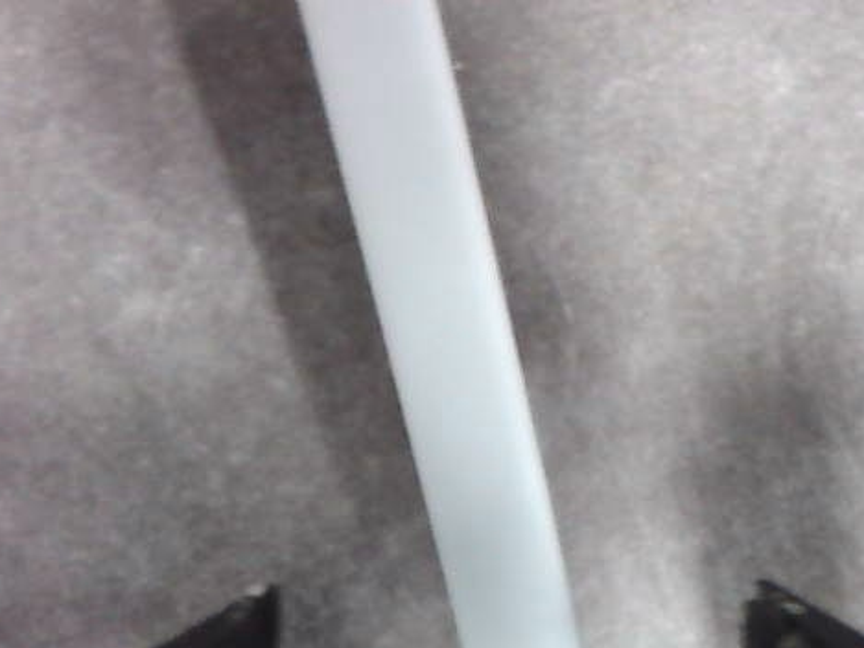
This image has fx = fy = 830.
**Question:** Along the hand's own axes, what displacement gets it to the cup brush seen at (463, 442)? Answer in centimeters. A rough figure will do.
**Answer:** left 1, up 3, back 1

